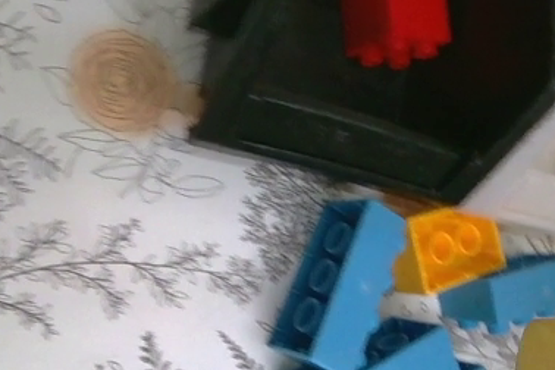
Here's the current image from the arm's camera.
Q: Which side of the blue brick at (328,317) needs a block so the orange-yellow brick at (455,247) can't slide sideways into it, left or right, from the camera's view?
A: right
Q: Plotting raw top-origin pixel (x, y) centers on a standard y-up chart, which point sits nearer the chart's bottom, the orange-yellow brick at (455,247) or the blue brick at (328,317)?
A: the orange-yellow brick
Q: If the orange-yellow brick at (455,247) switched sides relative to the gripper, would it end up on the camera's right?
A: no
